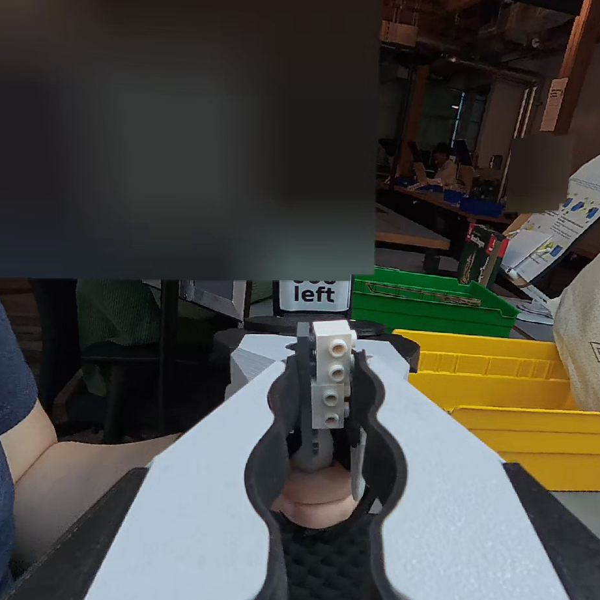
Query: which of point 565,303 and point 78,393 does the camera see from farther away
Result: point 78,393
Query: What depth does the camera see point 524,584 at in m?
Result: 0.064
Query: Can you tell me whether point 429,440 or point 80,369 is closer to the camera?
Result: point 429,440
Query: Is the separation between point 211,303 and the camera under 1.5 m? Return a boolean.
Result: true
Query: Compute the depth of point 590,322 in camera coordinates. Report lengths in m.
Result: 0.623
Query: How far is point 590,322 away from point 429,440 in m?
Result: 0.622
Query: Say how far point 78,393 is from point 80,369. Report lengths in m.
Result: 0.072
